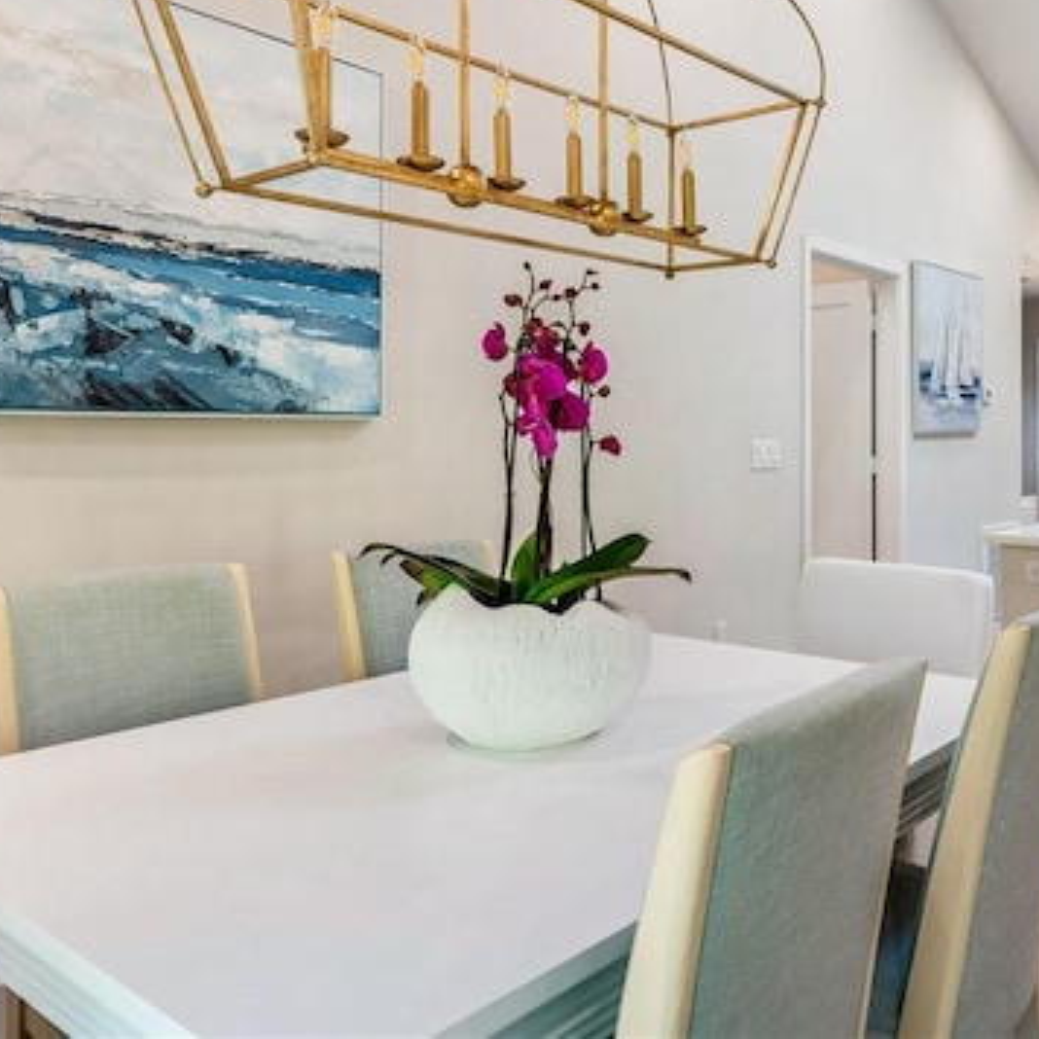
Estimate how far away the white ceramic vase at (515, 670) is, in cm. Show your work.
Edge pixels: (408, 655), (646, 678)
Actual span ≈ 33.1 cm
Span in the image = √((646 - 408)² + (678 - 655)²) = 239 px
Focal length ≈ 1050 px
Distance = focal length · actual span / span in the image = 1050 · 33.1 / 239 = 145.4 cm
